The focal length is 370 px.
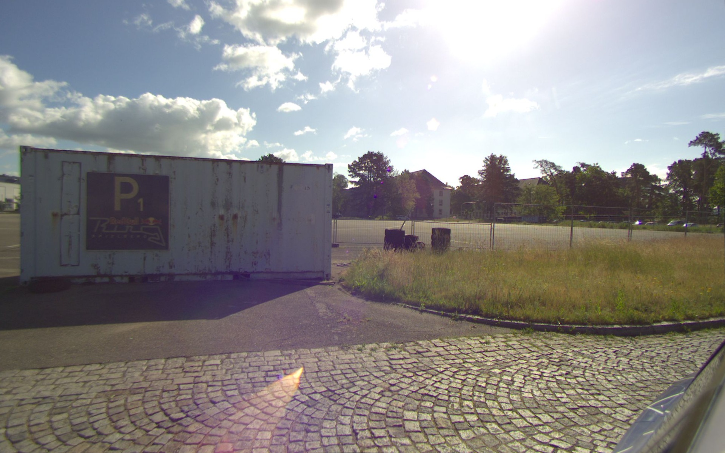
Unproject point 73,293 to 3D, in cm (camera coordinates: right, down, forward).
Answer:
(-493, 119, 651)

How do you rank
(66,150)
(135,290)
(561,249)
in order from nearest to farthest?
(135,290), (66,150), (561,249)

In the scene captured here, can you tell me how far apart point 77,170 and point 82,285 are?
218 cm

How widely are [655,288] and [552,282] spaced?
1665 millimetres

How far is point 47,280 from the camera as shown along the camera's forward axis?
7015 mm

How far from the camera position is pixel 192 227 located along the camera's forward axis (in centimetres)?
798

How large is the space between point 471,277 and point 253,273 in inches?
184

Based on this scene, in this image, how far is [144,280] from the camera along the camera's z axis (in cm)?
780

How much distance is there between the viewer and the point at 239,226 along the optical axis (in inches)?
324

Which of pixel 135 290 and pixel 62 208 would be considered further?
pixel 62 208

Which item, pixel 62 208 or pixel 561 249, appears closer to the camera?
pixel 62 208

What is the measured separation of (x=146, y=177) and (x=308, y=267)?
3.84 metres

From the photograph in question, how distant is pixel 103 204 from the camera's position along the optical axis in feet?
24.5

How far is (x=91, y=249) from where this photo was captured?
7.45 meters

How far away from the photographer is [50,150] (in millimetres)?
7245

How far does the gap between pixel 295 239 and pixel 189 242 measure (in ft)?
7.32

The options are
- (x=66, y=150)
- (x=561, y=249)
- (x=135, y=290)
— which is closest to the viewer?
(x=135, y=290)

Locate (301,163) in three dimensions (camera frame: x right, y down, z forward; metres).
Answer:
(-1.27, -1.29, 8.52)

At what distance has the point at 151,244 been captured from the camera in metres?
7.72

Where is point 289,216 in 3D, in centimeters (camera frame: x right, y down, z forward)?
(-156, -13, 852)

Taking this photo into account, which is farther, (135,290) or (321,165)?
(321,165)

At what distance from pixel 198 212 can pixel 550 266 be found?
8766 millimetres

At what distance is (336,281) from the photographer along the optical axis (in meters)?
8.42
